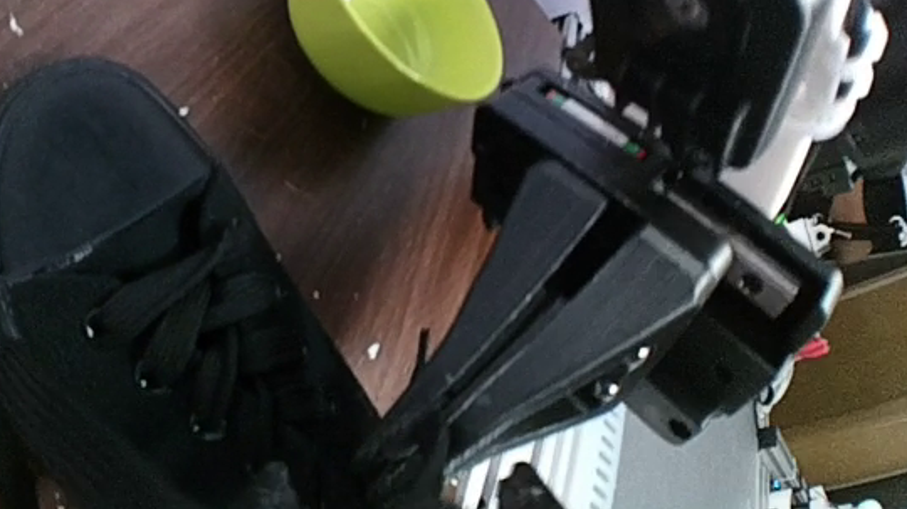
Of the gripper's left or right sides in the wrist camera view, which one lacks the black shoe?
Right.
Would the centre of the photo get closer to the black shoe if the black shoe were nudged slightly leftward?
No.
